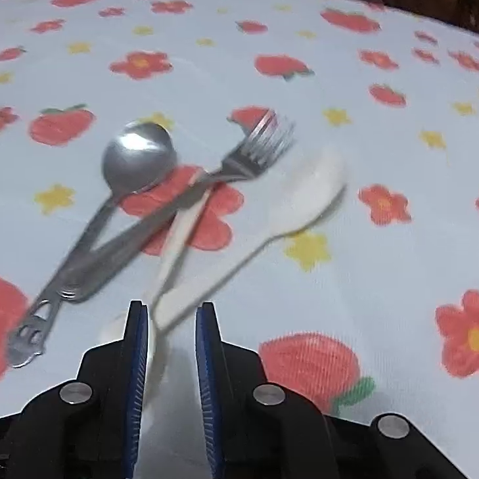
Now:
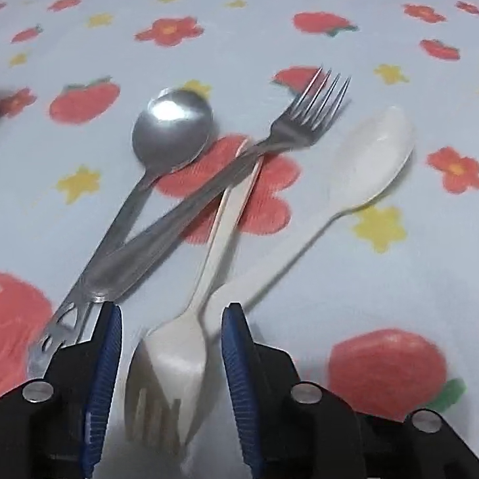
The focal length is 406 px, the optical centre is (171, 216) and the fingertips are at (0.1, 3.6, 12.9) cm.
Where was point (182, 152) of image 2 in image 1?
[145, 178]
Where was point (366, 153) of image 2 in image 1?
[302, 187]
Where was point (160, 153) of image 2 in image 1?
[125, 177]
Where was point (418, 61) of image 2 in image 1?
[365, 105]
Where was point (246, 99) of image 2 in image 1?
[203, 134]
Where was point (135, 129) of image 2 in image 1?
[105, 155]
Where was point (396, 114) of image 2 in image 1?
[332, 155]
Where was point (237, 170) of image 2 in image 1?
[190, 196]
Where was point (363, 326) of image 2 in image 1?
[287, 329]
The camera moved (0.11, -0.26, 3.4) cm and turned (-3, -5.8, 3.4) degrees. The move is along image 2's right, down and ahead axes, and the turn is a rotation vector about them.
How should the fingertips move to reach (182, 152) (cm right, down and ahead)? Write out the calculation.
Same point in image 1: (145, 178)
Lens distortion: small
Without the rotation = (145, 178) rotated by (3, 5.8, -3.4) degrees = (183, 157)
Parallax in y = 157 − 152 = 5 px, too small to triangulate
Estimated depth ≈ 19.9 cm
Right of the camera = (x − centre x) × depth / focal length = (182 − 171) × 19.9 / 406 = 0.5 cm
Down from the camera = (y − centre y) × depth / focal length = (152 − 216) × 19.9 / 406 = -3.1 cm
From the fingertips = (right, down, depth) − fingertips = (0.5, -3.1, 19.9) − (0.1, 3.6, 12.9) = (0.4, -6.7, 7.0) cm
Is that point where the fingertips would close? no
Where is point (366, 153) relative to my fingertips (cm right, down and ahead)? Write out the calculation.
Same point in image 1: (302, 187)
Lens distortion: too large to triangulate
Estimated depth ≈ 17.9 cm
Right of the camera ≈ 9.5 cm
Down from the camera ≈ -3.0 cm
From the fingertips = (right, down, depth) − fingertips = (9.5, -3.0, 17.9) − (0.1, 3.6, 12.9) = (9.4, -6.6, 5.0) cm
Is that point where the fingertips would close? no
